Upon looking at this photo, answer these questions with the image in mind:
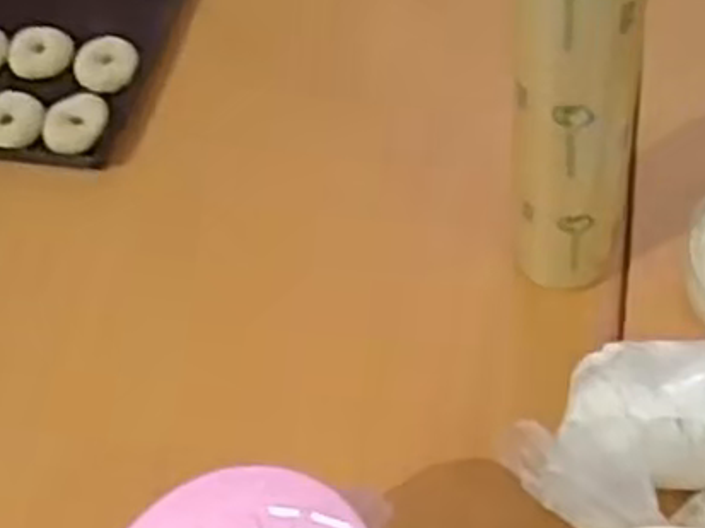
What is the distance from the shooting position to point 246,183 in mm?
799

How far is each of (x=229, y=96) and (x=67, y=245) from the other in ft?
0.516

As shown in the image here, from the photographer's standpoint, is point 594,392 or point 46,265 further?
point 46,265

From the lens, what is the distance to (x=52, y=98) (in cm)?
83.0

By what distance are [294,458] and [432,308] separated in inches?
5.05

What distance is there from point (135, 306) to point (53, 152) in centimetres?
13.9

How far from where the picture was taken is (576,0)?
18.96 inches

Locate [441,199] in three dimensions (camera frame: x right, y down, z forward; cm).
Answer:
(6.2, -4.5, 76.5)

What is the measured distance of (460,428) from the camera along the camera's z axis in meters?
0.660

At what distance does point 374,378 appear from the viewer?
709mm

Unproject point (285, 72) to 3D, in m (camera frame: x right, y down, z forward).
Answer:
(-0.050, -0.146, 0.840)

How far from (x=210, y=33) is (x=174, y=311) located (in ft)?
0.759

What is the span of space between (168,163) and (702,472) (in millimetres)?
434

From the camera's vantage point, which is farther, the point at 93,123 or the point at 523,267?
the point at 93,123

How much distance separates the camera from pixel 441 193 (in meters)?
0.767

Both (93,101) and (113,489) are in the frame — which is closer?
(113,489)

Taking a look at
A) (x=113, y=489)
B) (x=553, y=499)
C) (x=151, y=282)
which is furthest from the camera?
(x=151, y=282)

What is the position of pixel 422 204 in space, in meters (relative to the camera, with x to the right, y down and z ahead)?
(0.049, -0.042, 0.768)

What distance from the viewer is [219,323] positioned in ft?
2.457

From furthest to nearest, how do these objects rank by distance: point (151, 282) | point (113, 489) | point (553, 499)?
point (151, 282) > point (113, 489) > point (553, 499)

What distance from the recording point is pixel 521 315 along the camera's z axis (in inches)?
27.49

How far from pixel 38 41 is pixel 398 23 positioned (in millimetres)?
273

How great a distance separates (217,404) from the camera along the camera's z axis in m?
0.717
